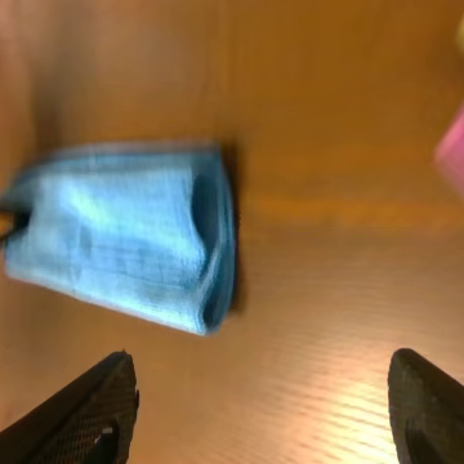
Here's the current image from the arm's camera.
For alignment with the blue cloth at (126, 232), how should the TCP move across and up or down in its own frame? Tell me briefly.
Move the gripper 9.2 cm left and 5.3 cm down.
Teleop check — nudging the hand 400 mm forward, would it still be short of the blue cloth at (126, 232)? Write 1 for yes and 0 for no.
0
